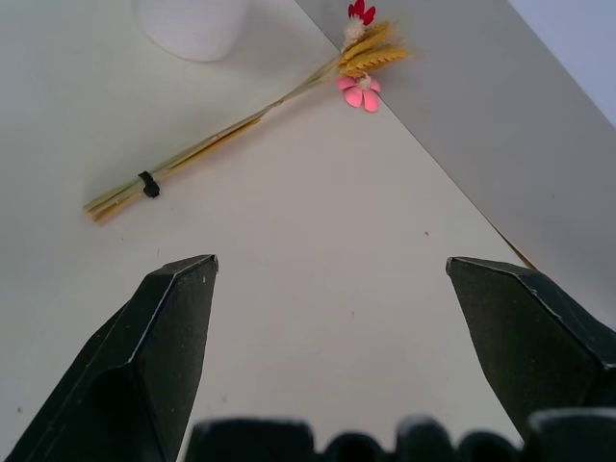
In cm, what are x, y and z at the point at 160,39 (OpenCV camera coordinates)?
(-10.0, -13.3, 26.3)

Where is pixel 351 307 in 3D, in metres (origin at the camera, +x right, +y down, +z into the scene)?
(0.033, 0.054, 0.266)

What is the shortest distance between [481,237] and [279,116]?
0.234m

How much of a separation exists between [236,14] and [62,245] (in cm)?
18.1

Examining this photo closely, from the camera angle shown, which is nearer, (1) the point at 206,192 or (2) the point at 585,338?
(2) the point at 585,338

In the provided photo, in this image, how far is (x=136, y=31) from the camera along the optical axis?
10.58 inches

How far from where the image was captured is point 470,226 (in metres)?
0.380

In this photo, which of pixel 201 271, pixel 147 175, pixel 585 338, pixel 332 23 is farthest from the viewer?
pixel 332 23

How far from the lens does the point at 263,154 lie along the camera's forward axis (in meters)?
0.282

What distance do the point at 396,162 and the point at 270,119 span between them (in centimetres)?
13.1

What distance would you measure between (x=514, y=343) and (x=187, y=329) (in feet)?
0.217

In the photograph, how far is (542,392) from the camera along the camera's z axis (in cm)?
6.8

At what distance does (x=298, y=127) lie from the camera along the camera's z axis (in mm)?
311

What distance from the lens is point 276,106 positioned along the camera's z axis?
30.7cm

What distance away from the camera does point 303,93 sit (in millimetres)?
328

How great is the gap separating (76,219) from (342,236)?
17.5 cm

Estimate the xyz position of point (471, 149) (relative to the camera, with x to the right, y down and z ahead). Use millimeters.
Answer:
(185, -89, 419)

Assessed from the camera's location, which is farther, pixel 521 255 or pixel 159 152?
pixel 521 255

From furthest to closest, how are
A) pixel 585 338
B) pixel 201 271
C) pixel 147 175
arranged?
pixel 147 175 → pixel 201 271 → pixel 585 338

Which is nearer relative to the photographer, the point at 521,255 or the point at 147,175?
the point at 147,175

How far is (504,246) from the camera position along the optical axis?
392 millimetres

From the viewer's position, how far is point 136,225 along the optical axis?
0.715 ft

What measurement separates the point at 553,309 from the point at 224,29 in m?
0.264
